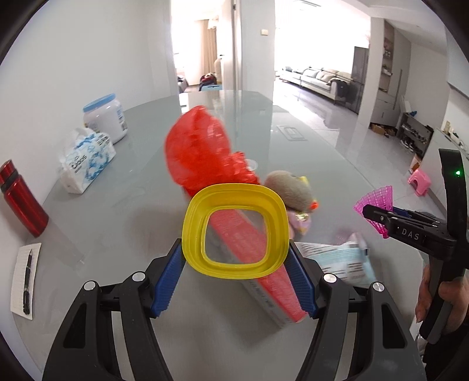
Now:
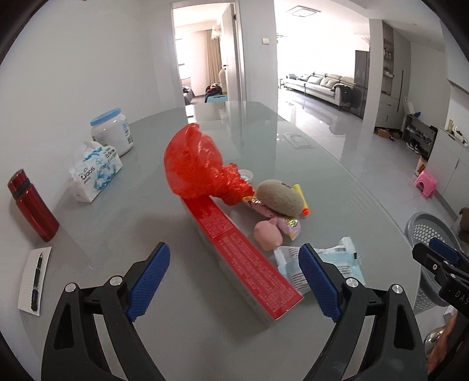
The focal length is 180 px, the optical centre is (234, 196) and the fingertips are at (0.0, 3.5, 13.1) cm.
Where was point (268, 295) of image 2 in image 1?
[288, 297]
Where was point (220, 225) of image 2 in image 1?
[230, 219]
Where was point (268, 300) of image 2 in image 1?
[287, 303]
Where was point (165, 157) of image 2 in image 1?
[167, 143]
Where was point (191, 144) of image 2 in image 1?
[199, 128]
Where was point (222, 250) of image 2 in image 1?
[233, 247]
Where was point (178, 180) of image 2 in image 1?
[182, 169]
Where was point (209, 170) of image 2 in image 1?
[219, 157]
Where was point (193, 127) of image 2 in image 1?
[201, 110]
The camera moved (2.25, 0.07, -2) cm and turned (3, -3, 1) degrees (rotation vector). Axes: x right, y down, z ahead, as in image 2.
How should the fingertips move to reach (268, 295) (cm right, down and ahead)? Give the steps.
Same point in image 1: (288, 297)
Lens distortion: too large to triangulate
Estimated depth ~ 14.1 cm
Right of the camera ~ 3.0 cm
Down from the camera ~ 8.8 cm
Offset = (right, down, depth) - fingertips = (3.0, 8.8, 14.1) - (0.0, 3.5, 13.1) = (3.0, 5.3, 1.0) cm
Between the fingers? no
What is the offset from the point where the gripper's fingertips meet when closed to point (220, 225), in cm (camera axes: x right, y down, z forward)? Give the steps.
Same point in image 1: (230, 219)
Lens distortion: small
With the camera's turn undone = (230, 219) rotated by (-3, 3, -1) degrees = (240, 229)
Parallax in x = 240 - 220 = 20 px
Pixels from centre = 240 - 234 = 6 px
Depth = (focal length * move right - pixels from centre * move ahead) / parallax = (180 * 2.25 - 6 * (-2)) / 20 = (405 - (-12)) / 20 = 417 / 20 = 20.9 cm
Right of the camera ~ -1.7 cm
Down from the camera ~ 3.5 cm
Offset = (right, down, depth) - fingertips = (-1.7, 3.5, 20.9) - (0.0, 3.5, 13.1) = (-1.7, 0.0, 7.8) cm
Between the fingers? no
